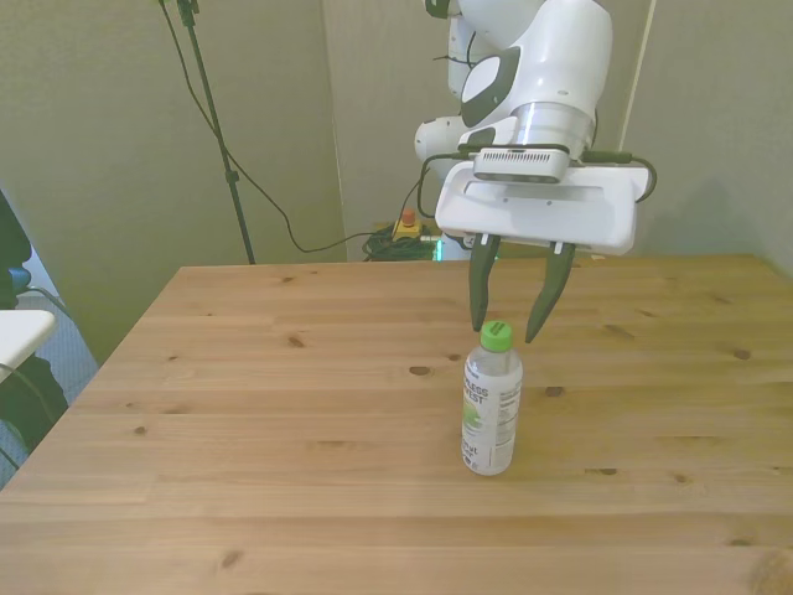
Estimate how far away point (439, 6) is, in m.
0.819
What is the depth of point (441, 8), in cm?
82.0
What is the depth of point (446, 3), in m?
0.808
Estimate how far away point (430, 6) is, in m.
0.827
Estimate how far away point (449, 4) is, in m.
0.813
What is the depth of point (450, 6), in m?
0.817
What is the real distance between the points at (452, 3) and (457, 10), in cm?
1.8
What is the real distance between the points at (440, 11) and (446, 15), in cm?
1.6
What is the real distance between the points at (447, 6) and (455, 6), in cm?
1.3
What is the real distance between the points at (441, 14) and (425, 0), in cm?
3.5
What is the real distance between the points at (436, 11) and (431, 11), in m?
0.010
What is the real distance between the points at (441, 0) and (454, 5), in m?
0.024
